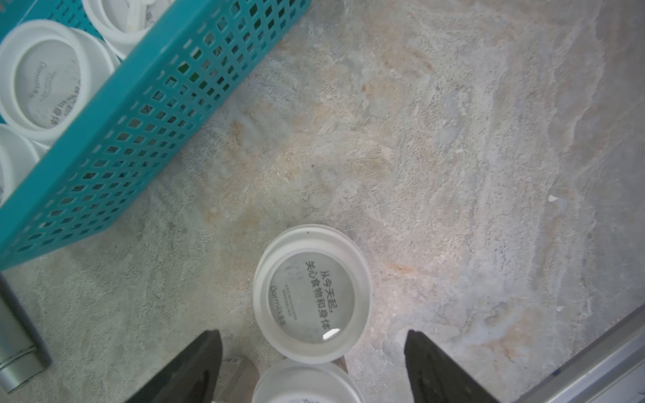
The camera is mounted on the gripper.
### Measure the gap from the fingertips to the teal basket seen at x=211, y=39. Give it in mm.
162mm

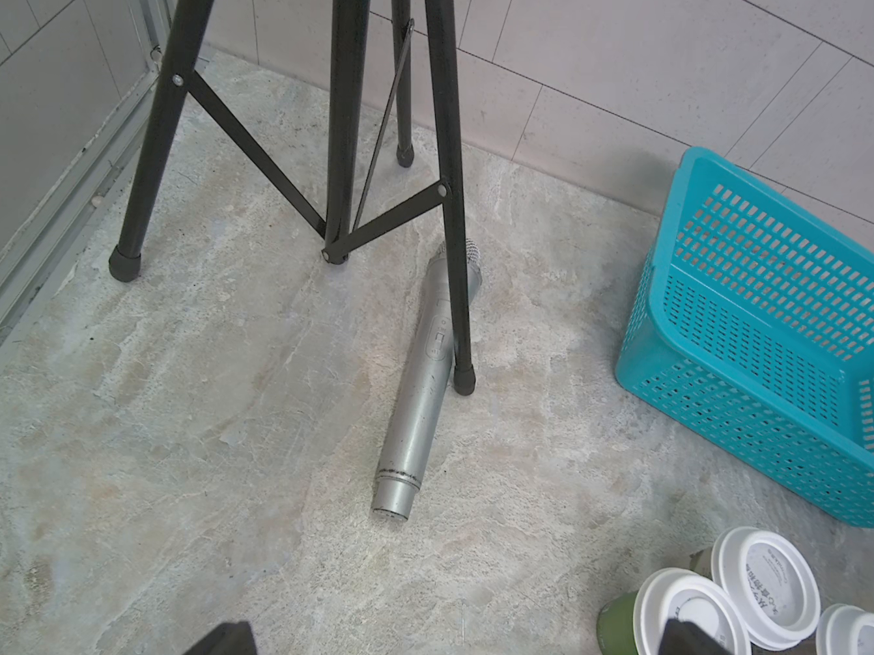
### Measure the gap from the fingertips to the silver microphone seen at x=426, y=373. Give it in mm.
239mm

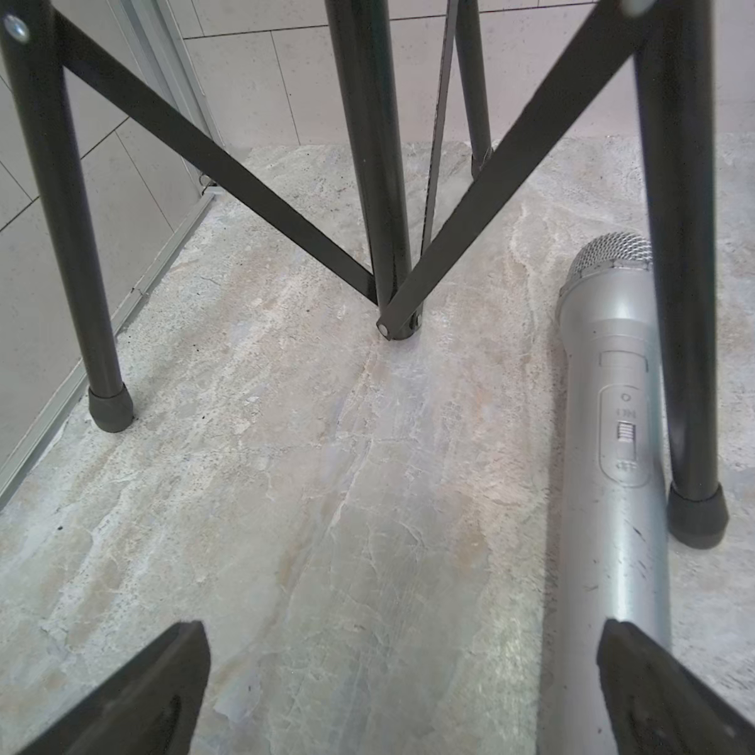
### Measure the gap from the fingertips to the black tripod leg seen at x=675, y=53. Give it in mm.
121mm

